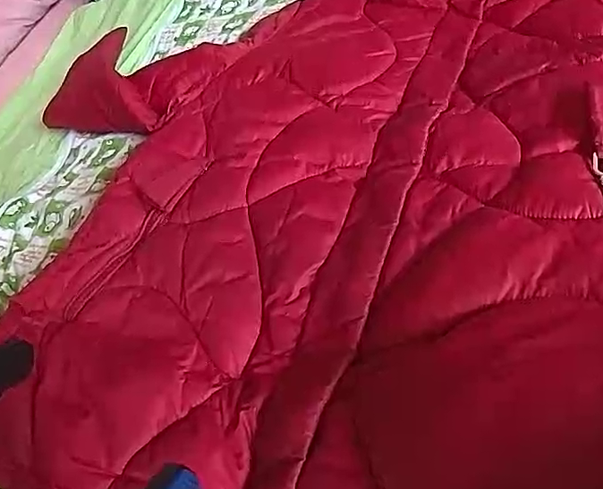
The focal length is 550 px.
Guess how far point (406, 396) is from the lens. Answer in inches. I'd say 8.7 in.
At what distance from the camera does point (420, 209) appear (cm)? Looks like 31.6 cm.
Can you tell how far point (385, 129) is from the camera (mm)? I'd say 389 mm.
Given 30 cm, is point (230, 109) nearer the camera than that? No.
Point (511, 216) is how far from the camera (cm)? Point (511, 216) sits about 27.5 cm away.
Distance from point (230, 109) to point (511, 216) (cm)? Around 27.3 cm.
